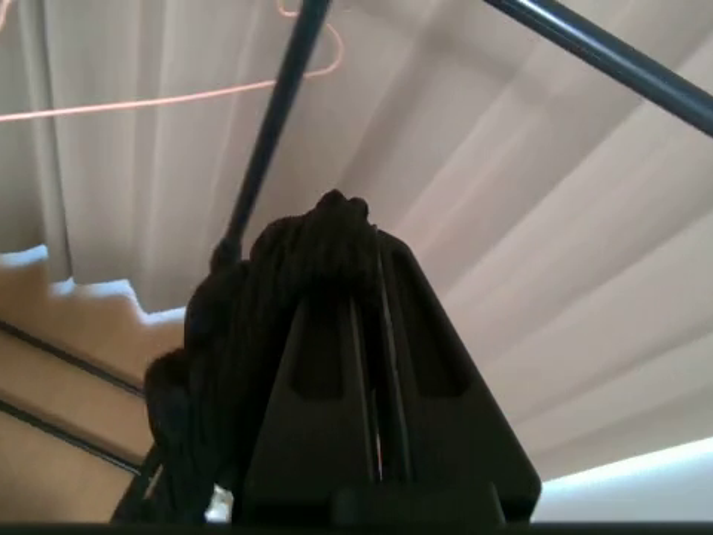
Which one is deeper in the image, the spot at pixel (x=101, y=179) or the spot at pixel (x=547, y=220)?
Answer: Between the spot at pixel (x=547, y=220) and the spot at pixel (x=101, y=179), the object deeper in the scene is the spot at pixel (x=101, y=179).
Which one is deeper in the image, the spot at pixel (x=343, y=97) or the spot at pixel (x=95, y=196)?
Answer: Between the spot at pixel (x=95, y=196) and the spot at pixel (x=343, y=97), the object deeper in the scene is the spot at pixel (x=95, y=196).
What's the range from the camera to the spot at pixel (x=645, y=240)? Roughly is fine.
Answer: The estimated depth of the spot at pixel (x=645, y=240) from the camera is 72 centimeters.
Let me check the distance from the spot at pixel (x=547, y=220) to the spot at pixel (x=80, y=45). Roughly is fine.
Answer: The vector from the spot at pixel (x=547, y=220) to the spot at pixel (x=80, y=45) has a length of 77 centimeters.
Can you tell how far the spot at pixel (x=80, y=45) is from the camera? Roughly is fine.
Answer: In camera coordinates, the spot at pixel (x=80, y=45) has a depth of 73 centimeters.
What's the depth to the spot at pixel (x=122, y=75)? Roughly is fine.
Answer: The distance from the camera to the spot at pixel (x=122, y=75) is 79 centimeters.
